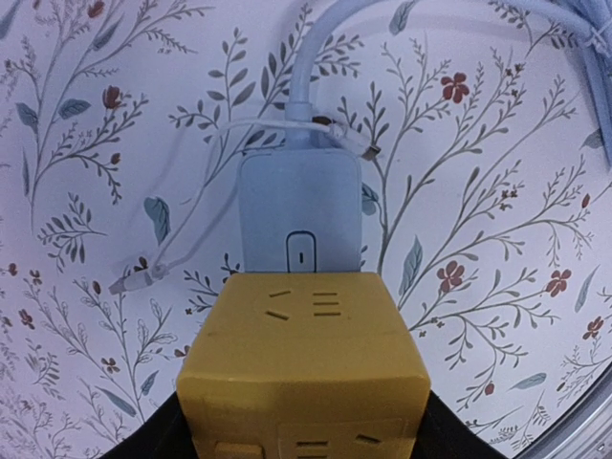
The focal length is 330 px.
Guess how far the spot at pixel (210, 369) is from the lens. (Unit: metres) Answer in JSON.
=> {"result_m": 0.065}
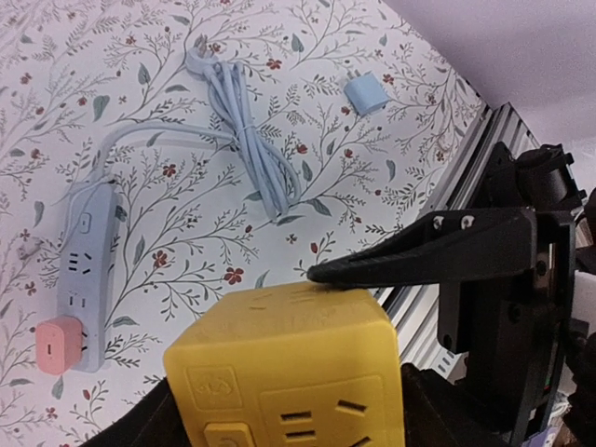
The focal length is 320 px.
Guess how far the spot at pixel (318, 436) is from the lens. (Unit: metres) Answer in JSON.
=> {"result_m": 0.069}
